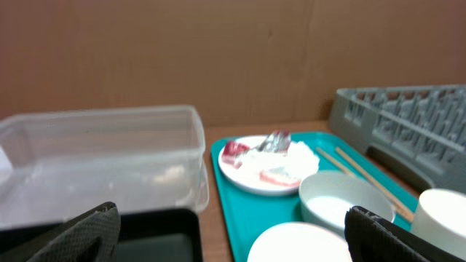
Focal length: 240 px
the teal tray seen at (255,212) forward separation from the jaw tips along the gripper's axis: 7.7 inches
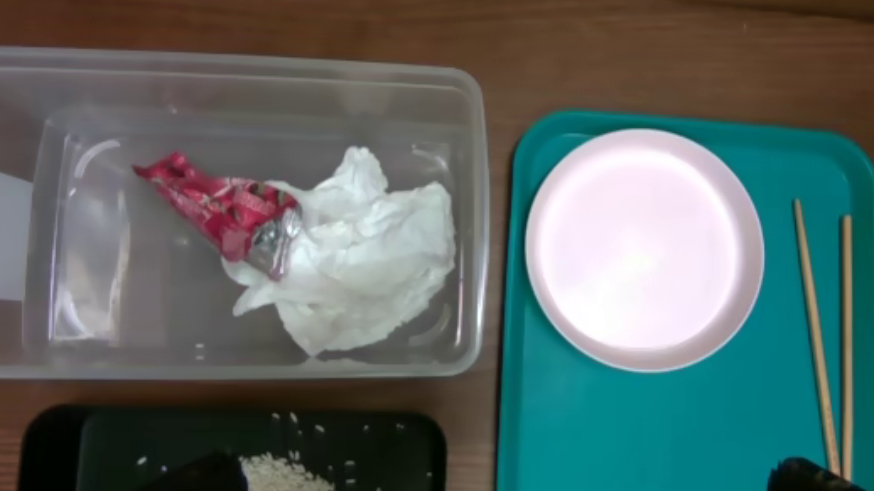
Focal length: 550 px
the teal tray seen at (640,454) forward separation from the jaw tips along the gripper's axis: 9.9 inches
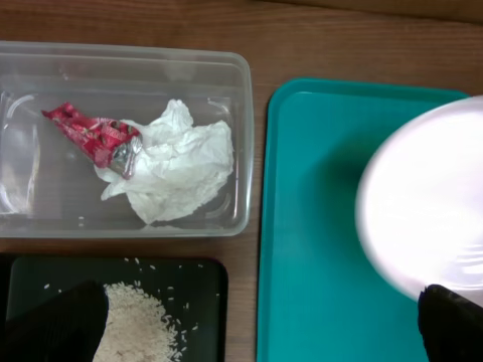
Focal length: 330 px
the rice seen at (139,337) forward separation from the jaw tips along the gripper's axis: 7.7 inches
